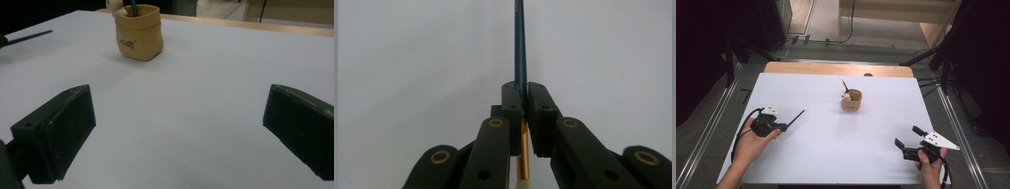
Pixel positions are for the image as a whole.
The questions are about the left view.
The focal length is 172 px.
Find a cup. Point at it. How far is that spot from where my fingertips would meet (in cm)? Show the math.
Where the fingertips would meet: at (180, 104), depth ≈ 11.2 cm
Cup: at (139, 33), depth ≈ 27.3 cm
Ahead = object depth - fingertip depth = 27.3 - 11.2 = 16.1 cm
Right of the fingertips ≈ -5.3 cm
Down from the fingertips ≈ -10.4 cm
Total distance = √(ahead² + right² + down²) = √(16.1² + (-5.3)² + (-10.4)²) = 19.9 cm
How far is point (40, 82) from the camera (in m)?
0.289
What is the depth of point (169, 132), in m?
0.186
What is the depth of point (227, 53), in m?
0.302
